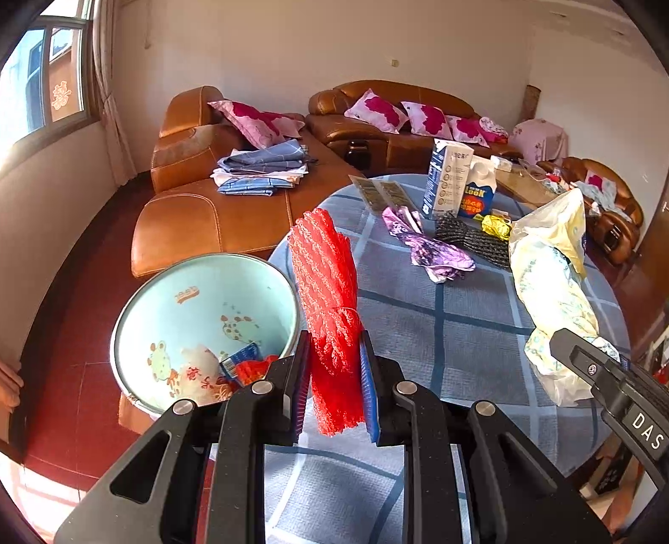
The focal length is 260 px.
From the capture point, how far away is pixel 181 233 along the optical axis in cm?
79.2

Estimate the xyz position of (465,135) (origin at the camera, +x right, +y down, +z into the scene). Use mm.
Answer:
(1310, -1362, 2121)

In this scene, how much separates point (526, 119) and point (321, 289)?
186.30 inches

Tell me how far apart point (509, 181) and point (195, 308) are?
1586 mm

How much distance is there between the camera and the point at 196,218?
82.6cm

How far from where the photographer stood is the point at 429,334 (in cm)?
23.1

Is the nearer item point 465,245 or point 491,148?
point 465,245

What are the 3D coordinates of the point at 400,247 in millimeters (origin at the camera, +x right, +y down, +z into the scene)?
(87, -32, 340)

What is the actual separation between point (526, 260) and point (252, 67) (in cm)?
275.9

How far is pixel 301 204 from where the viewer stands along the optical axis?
90.7cm

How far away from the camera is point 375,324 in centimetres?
23.0

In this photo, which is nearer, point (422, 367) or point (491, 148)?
point (422, 367)

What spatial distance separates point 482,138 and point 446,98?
0.64 meters

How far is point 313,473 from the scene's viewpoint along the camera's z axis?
0.656ft

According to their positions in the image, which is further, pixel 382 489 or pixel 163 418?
pixel 382 489

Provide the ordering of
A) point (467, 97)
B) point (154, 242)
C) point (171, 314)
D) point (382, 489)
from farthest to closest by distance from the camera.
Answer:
point (467, 97), point (154, 242), point (171, 314), point (382, 489)

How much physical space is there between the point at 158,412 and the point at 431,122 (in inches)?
104.33

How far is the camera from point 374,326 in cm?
22.8

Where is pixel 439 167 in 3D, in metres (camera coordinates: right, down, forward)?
(0.159, -0.159, 0.353)

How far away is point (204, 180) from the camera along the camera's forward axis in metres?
1.01

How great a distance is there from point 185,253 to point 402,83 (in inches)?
104.24

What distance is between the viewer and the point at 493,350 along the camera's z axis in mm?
220

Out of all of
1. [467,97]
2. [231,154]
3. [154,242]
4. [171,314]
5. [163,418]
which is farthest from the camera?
[467,97]
